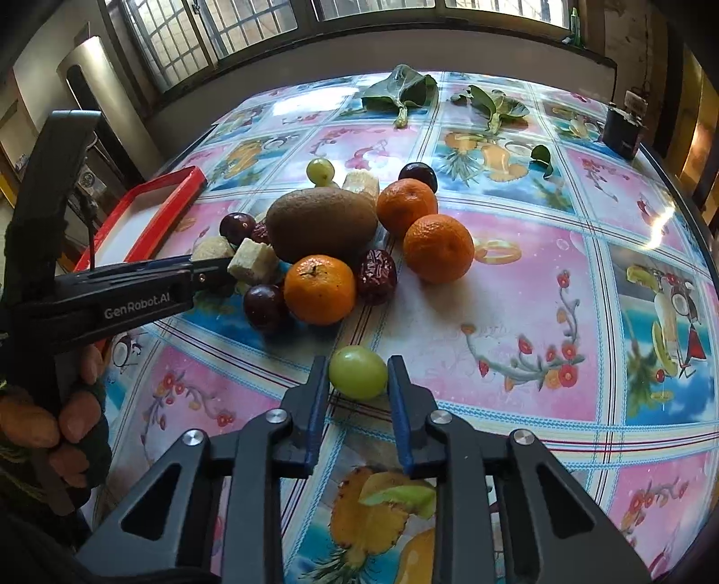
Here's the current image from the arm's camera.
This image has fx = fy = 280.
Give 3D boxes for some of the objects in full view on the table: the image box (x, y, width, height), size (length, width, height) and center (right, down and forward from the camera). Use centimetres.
dried red date: [357, 249, 40, 56]; [2.8, 1.8, 1.8]; [1.0, -0.5, 14.4] cm

